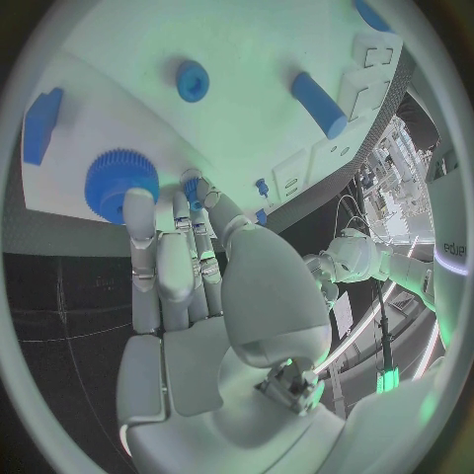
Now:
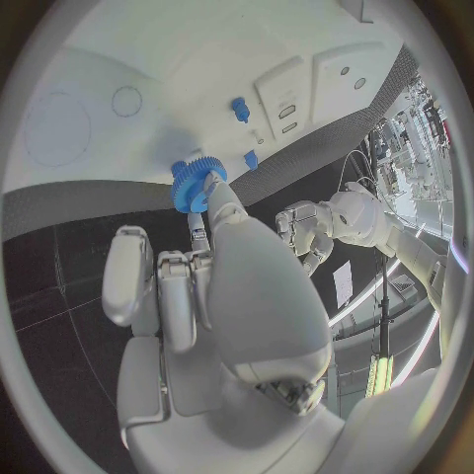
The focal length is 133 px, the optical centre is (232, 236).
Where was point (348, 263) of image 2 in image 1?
[345, 293]
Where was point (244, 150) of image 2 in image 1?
[256, 209]
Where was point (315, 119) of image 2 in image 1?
[310, 182]
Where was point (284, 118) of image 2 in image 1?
[289, 187]
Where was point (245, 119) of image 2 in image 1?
[265, 194]
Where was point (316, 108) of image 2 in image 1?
[311, 175]
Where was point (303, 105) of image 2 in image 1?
[302, 176]
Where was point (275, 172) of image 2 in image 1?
[276, 221]
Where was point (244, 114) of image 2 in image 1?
[265, 191]
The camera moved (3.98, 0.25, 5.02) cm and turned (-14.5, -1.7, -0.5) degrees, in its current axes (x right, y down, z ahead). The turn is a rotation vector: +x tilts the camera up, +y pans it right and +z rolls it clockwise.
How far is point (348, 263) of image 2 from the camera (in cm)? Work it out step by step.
Match in image 1: (345, 293)
Lens distortion: too large to triangulate
Depth by eye ≈ 92.4 cm
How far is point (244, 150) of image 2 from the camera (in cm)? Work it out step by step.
Match in image 1: (256, 209)
Lens distortion: too large to triangulate
Depth by eye ≈ 20.1 cm
